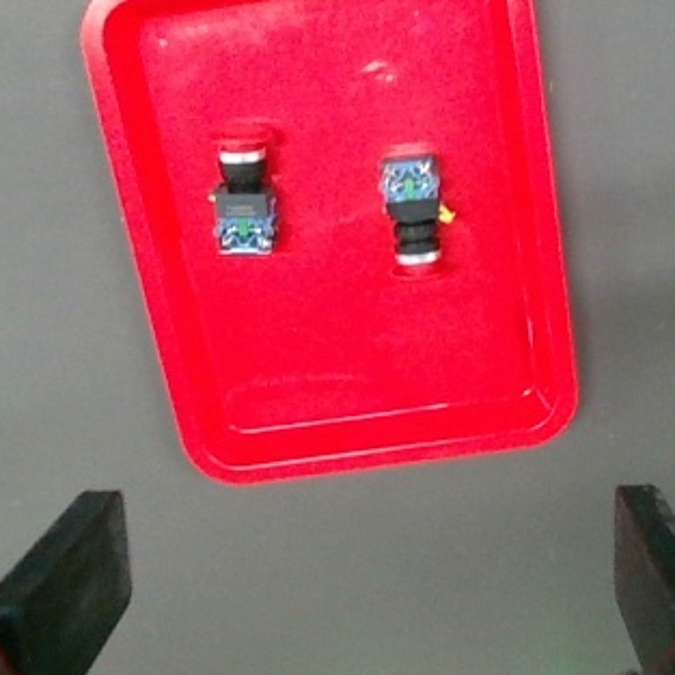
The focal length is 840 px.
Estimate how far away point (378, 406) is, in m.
0.580
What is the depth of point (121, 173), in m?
0.518
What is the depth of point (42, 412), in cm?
58.4
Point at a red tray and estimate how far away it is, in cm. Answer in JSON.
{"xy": [324, 199], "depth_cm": 54.2}
